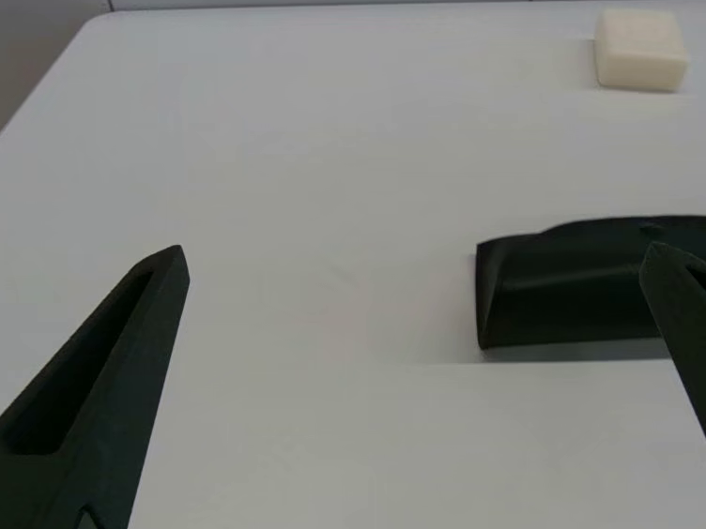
> Planning a pinch grasp: is the white block narrower than the 0.04 m finger gap?
A: No B: Yes
A
> Between the white block at column 641, row 47 and the case at column 611, row 281, how far is it?
A: 0.26 m B: 0.12 m
A
> whats closer to the camera the white block or the case
A: the white block B: the case
B
